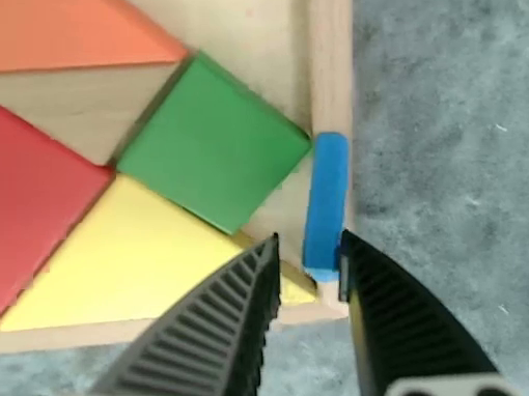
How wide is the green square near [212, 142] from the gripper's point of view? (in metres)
About 0.035 metres.
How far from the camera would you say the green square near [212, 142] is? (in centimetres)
About 11.5 centimetres.
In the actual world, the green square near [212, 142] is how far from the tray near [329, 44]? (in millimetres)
About 37 millimetres.
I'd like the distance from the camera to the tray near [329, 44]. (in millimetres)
About 106 millimetres.
